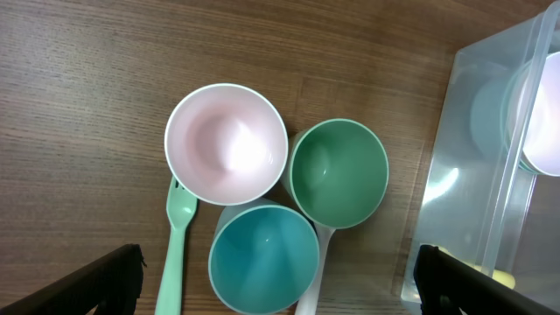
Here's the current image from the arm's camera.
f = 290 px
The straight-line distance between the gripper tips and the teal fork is 175 mm.
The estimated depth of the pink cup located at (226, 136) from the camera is 255 mm.
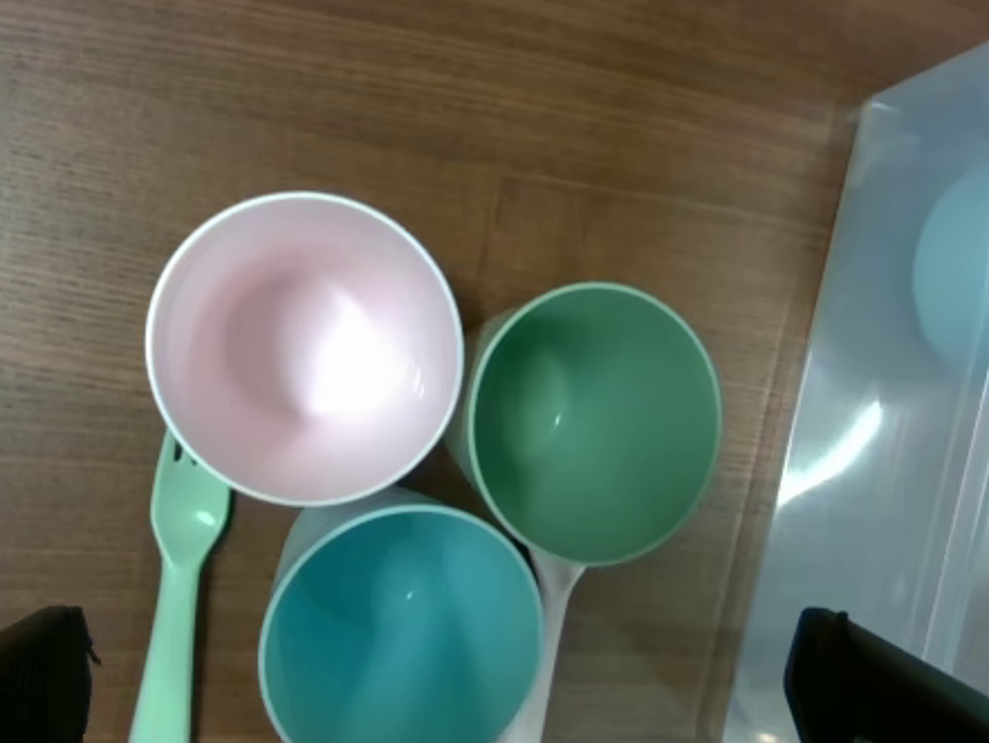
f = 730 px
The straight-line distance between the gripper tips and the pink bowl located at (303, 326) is 175 mm.
